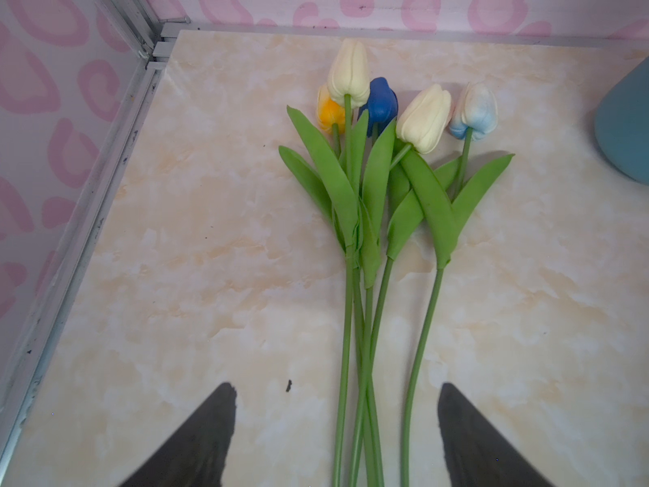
**How far is the point at x=618, y=261 from me, looking through this camera? No need to be exact. Don't use digits.**
One hundred ninety-eight millimetres.

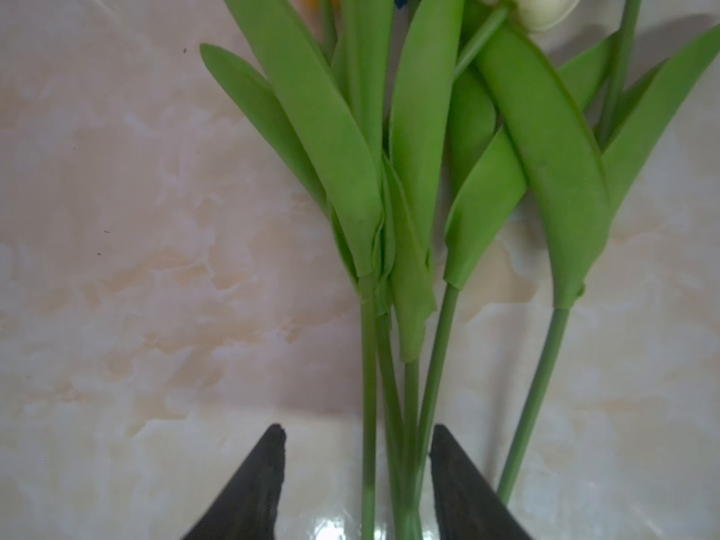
**How far is the point at x=43, y=328 from me, looking through this camera? No need to be exact. Don't use digits.**
One hundred thirty-five millimetres.

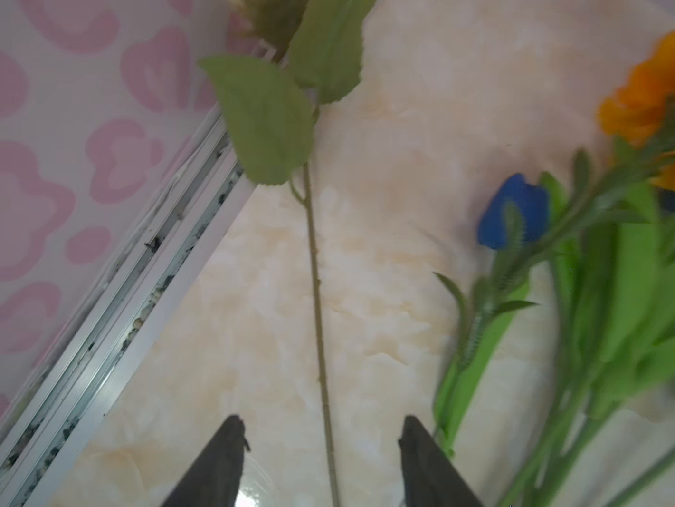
**How far is the point at x=381, y=325 from me, looking through this camera? No need to be exact. Don't use digits.**
Two hundred eight millimetres.

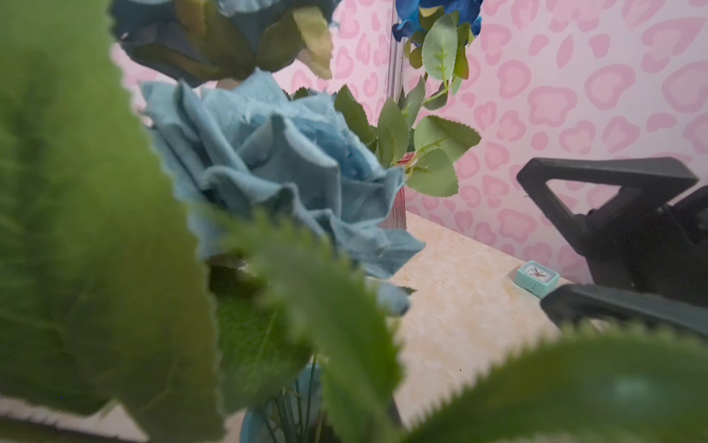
**How far is the point at x=393, y=190 from me, looking through this camera? No need to be exact. Don't use digits.**
Ninety-four millimetres.

